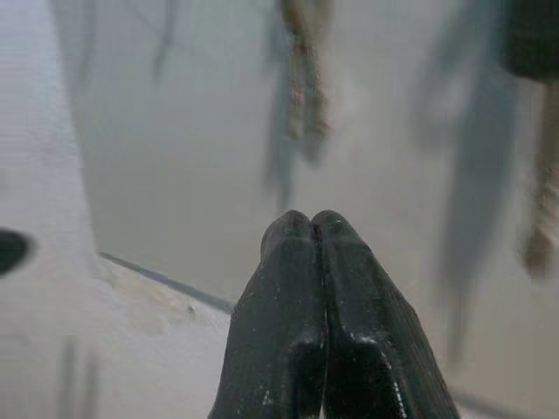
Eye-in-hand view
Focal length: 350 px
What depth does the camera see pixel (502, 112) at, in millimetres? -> 94 millimetres
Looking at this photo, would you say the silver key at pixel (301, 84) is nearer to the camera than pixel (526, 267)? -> no
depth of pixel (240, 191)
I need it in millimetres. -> 151 millimetres
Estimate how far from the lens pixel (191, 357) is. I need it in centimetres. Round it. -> 21 centimetres
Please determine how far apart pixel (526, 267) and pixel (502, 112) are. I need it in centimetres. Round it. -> 4 centimetres
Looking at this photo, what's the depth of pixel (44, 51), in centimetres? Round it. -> 20 centimetres
